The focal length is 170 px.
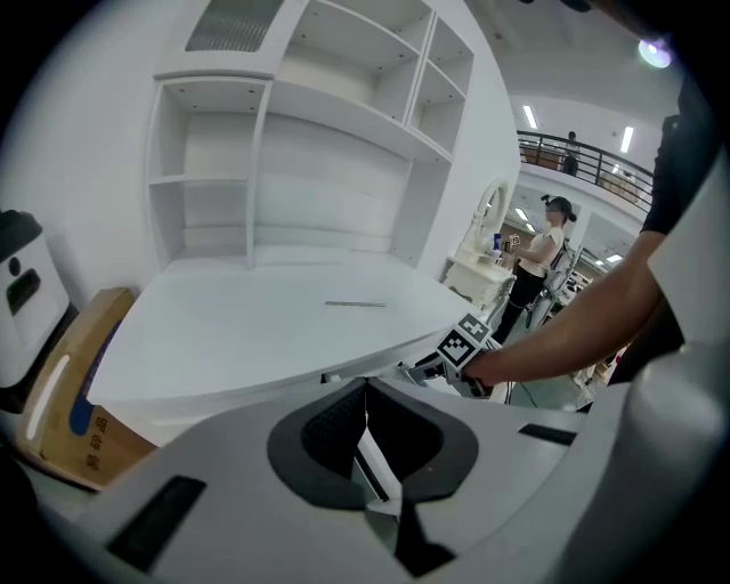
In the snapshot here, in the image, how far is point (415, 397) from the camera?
78 mm

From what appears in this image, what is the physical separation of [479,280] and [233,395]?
150.3 centimetres

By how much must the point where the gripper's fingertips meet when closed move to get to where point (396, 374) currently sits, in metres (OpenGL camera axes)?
(0.077, -0.157, -0.308)

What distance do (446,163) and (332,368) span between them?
0.866 metres

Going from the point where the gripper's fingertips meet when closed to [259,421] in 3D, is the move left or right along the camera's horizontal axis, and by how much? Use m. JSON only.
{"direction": "left", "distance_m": 0.048}

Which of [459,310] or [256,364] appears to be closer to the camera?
[256,364]

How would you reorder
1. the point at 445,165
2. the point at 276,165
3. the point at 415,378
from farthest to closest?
the point at 445,165
the point at 276,165
the point at 415,378

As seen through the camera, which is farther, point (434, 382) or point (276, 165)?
point (276, 165)

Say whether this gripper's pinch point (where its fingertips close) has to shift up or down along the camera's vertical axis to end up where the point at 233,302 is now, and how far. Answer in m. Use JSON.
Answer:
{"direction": "up", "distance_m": 0.033}

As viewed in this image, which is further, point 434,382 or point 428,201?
point 428,201

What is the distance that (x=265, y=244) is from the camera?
0.621m

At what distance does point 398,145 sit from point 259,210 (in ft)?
2.019

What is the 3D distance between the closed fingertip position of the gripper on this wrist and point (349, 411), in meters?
0.034

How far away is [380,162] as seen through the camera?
68.0 cm

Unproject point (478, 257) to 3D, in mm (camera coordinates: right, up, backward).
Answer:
(1054, 334, -1400)

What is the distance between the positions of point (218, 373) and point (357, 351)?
0.726 ft

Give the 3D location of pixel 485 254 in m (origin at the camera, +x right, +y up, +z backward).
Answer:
(1.263, 0.401, -1.557)

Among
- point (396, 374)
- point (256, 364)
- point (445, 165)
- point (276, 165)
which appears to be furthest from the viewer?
point (445, 165)

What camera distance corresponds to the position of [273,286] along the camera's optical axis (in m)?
0.404

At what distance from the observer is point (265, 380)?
20.6 cm

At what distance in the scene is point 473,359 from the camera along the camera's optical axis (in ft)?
0.888

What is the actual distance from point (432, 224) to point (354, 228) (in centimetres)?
36.9

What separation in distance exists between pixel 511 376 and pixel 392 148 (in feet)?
2.931

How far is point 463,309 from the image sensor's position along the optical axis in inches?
21.88

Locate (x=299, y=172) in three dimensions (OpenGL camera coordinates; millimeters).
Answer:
(-245, 463, -560)

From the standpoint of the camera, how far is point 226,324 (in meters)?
0.265

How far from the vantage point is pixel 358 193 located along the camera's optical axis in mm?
719
